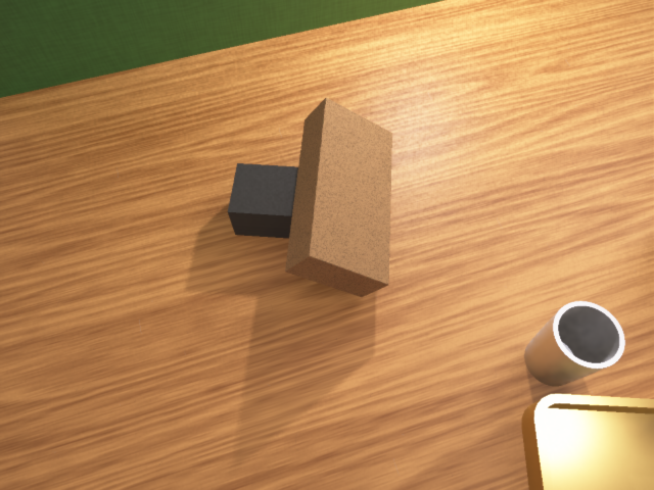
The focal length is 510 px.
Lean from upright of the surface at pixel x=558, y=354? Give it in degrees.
0 deg
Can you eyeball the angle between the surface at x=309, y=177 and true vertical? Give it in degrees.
34 deg
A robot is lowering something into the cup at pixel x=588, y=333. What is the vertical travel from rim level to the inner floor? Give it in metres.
0.074 meters
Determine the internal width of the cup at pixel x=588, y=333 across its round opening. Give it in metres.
0.047 meters
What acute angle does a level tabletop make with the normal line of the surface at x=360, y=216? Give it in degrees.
56 deg
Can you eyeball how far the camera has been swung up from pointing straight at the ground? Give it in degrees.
28 deg
